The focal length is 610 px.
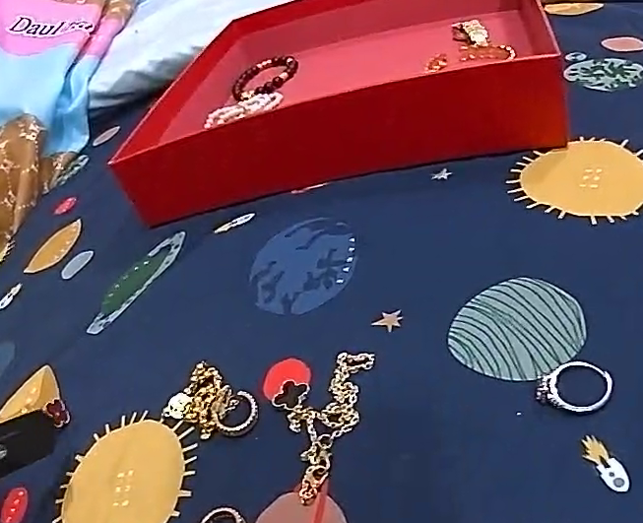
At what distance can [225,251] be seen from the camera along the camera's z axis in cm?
30.3

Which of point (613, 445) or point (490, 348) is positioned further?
point (490, 348)

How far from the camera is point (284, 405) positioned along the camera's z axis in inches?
8.51

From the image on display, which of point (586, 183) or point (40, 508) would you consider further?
point (586, 183)

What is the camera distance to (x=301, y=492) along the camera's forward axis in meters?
0.187

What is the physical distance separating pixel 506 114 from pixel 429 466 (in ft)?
0.570

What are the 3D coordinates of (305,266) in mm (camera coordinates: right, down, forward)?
(-7, 2, 272)

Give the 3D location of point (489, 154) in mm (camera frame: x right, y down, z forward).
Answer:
(80, -55, 291)

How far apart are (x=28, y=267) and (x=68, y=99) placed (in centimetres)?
23.0

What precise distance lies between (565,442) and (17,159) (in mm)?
515

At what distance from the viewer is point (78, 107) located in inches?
21.94

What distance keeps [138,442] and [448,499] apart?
0.425ft

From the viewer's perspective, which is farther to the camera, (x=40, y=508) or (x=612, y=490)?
(x=40, y=508)

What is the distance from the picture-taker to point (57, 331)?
31.7 centimetres

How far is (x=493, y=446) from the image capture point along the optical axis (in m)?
0.175

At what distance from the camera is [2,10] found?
2.125 ft

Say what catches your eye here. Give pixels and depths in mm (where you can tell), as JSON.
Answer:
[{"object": "shallow red cardboard tray", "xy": [359, 152], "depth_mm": 303}, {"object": "silver stone-set ring", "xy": [578, 385]}]

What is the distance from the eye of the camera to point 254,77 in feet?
1.630
